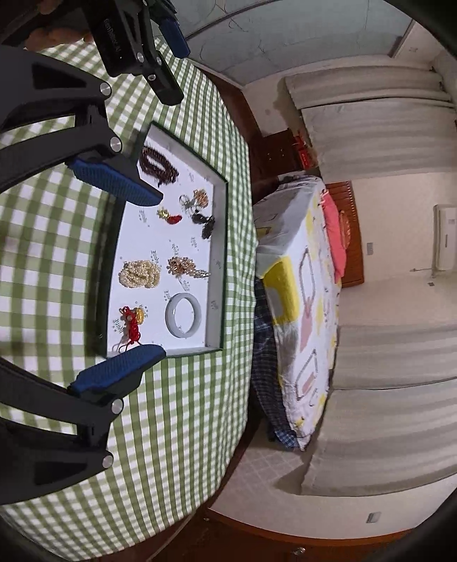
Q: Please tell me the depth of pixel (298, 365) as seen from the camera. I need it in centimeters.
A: 76.1 centimeters.
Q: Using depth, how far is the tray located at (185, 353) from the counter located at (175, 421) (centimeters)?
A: 12.4 centimeters.
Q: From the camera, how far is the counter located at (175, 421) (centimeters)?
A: 27.7 centimeters.
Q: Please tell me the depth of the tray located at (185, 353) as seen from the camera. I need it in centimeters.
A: 28.6 centimeters.
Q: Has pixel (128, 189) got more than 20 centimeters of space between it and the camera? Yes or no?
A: No.
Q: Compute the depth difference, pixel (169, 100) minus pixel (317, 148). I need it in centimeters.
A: -175.0 centimeters.
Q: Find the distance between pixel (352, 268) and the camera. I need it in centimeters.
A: 238.7 centimeters.
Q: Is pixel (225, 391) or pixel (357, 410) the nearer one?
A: Pixel (225, 391).
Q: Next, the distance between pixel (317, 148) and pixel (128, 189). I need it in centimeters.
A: 249.9 centimeters.
